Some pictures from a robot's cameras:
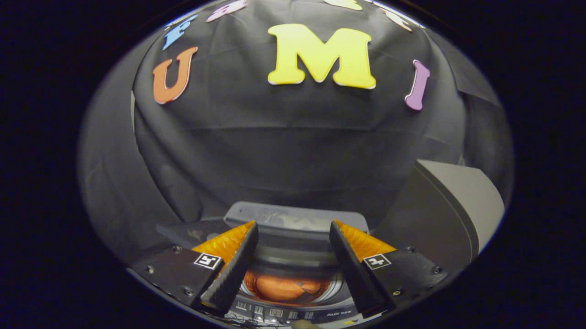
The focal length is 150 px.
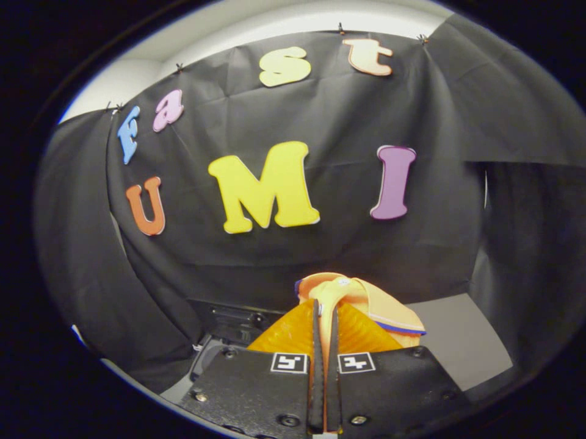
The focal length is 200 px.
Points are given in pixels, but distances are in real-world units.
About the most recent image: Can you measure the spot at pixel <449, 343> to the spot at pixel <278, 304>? 71.6 cm.
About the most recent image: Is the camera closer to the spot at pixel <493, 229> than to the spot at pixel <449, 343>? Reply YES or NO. NO.
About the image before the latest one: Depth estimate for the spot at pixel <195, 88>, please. 40.2 cm.
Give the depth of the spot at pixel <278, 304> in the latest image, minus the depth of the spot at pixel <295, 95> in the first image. 41.0 cm.
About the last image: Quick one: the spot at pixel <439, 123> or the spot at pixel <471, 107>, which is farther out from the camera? The spot at pixel <439, 123>.
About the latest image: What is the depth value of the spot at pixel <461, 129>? 41.5 cm.
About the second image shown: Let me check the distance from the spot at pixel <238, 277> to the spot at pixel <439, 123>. 105.4 cm.
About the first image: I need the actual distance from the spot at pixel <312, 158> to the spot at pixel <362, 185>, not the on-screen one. 29.2 cm.
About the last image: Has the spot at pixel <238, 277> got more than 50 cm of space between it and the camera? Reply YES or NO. YES.
